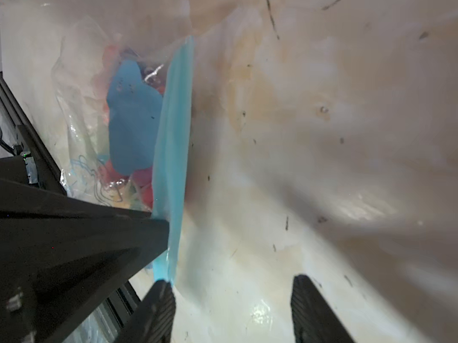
<question>What's the distance from my viewpoint to the ziploc bag at (x=120, y=89)?
A) 6 inches
B) 4 inches</question>
<answer>A</answer>
<question>Which direction, up or down in its own view, must the hand go to point right at the ziploc bag at (x=120, y=89)?
A) down
B) up</question>
<answer>B</answer>
